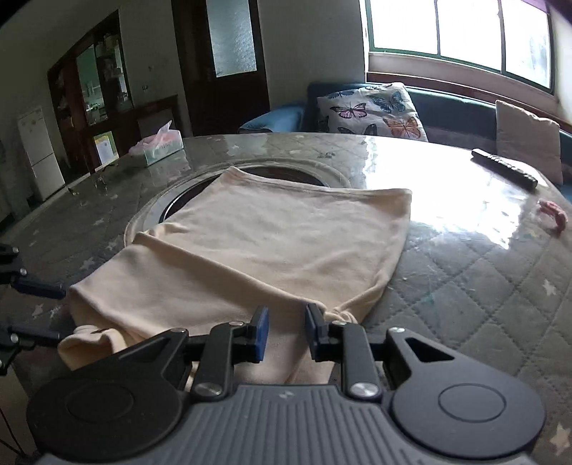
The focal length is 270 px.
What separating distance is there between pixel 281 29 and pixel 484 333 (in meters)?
2.237

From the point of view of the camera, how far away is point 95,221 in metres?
0.370

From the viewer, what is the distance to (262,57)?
1737 millimetres

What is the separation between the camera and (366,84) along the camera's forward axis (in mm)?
1551

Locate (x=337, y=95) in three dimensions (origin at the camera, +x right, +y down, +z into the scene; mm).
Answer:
(334, -980, 1475)

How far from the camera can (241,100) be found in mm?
2173

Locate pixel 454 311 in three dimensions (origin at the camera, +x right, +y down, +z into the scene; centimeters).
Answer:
(13.7, 5.0, 18.0)

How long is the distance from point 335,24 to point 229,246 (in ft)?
6.639

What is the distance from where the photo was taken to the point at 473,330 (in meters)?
0.161

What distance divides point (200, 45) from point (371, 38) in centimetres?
166.8

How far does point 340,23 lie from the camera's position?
4.522ft

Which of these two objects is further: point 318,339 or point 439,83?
point 439,83

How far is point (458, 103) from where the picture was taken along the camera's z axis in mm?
1320

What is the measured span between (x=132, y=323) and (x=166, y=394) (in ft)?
0.517

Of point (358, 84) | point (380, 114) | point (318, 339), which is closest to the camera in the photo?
point (318, 339)

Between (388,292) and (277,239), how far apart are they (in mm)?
125

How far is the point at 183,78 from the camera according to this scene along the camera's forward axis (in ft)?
6.628

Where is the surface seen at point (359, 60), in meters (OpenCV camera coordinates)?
(0.540, -1.376, 1.530)

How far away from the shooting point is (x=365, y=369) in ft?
0.212

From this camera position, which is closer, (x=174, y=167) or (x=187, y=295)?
(x=187, y=295)

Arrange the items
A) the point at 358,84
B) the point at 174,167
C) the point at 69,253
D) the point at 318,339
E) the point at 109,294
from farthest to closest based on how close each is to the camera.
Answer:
the point at 358,84, the point at 174,167, the point at 69,253, the point at 109,294, the point at 318,339

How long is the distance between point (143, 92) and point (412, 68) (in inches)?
106.81

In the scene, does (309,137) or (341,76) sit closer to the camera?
(309,137)
